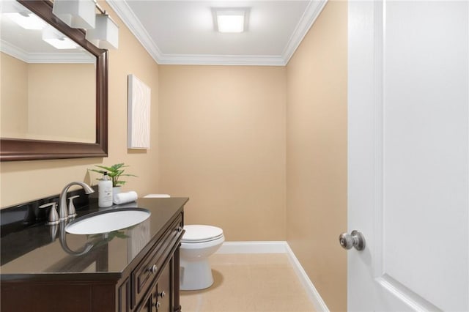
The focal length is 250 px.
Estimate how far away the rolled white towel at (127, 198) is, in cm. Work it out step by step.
Opposite edges: (113, 199), (137, 195)
True span ≈ 15.8 cm
Span in pixels = √((137 - 113)² + (199 - 195)²) = 24 px
Depth = focal length × true span / span in pixels = 250 × 15.8 / 24 = 164.6 cm
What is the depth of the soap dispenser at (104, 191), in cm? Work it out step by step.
Opposite edges: (105, 171), (105, 207)
True span ≈ 21.5 cm
Span in pixels = 207 - 171 = 36 px
Depth = focal length × true span / span in pixels = 250 × 21.5 / 36 = 149.3 cm
